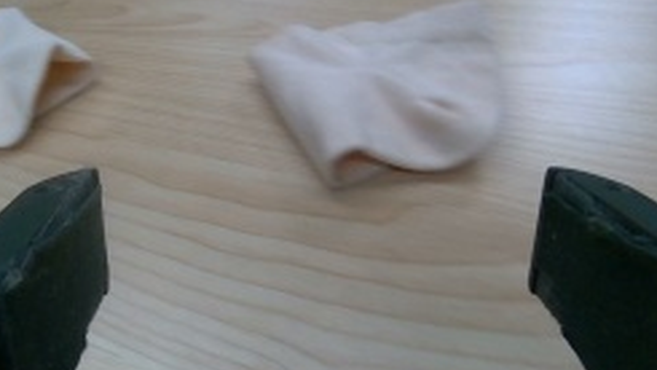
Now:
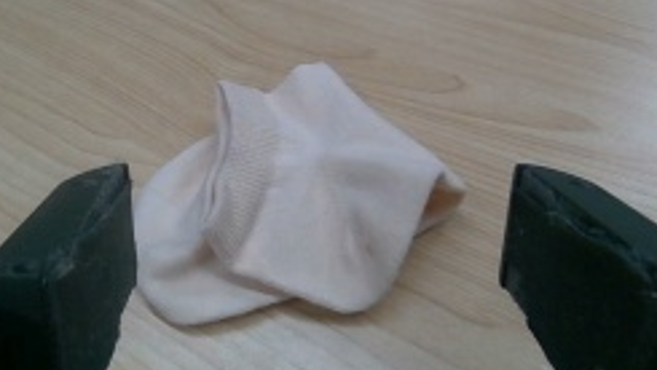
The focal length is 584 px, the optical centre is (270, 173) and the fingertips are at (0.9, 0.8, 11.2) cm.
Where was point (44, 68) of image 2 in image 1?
out of view
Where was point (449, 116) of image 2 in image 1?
[111, 29]
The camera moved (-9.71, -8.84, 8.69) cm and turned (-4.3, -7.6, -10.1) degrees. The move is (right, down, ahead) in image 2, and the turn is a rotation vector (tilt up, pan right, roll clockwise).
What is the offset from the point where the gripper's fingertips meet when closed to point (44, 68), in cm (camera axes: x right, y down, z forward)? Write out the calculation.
Same point in image 1: out of view, so can't triangulate
Depth by eye: about 27.7 cm
Right of the camera = (x - centre x) * depth / focal length = (44 - 270) * 27.7 / 584 = -10.7 cm
Down from the camera = (y - centre y) * depth / focal length = (68 - 173) * 27.7 / 584 = -5.0 cm
Offset = (right, down, depth) - fingertips = (-10.7, -5.0, 27.7) - (0.9, 0.8, 11.2) = (-11.6, -5.8, 16.5) cm
Between the fingers? no
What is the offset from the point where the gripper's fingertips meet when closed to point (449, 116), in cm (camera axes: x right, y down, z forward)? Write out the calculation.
Same point in image 1: (111, 29)
Lens distortion: small
Corrected for the turn = (111, 29) rotated by (4.3, 7.6, 10.1) degrees = (220, -33)
Shift in x = 220 - 449 = -229 px
Pixels from centre = 220 - 270 = -50 px
Depth = (focal length * move right - pixels from centre * move ahead) / shift = (584 * (-9.71) - (-50) * 8.69) / (-229) = (-5670.64 - (-434.5)) / (-229) = -5236.14 / (-229) = 22.9 cm
Right of the camera = (x - centre x) * depth / focal length = (449 - 270) * 22.9 / 584 = 7.0 cm
Down from the camera = (y - centre y) * depth / focal length = (116 - 173) * 22.9 / 584 = -2.2 cm
Offset = (right, down, depth) - fingertips = (7.0, -2.2, 22.9) - (0.9, 0.8, 11.2) = (6.1, -3.0, 11.7) cm
Between the fingers? no
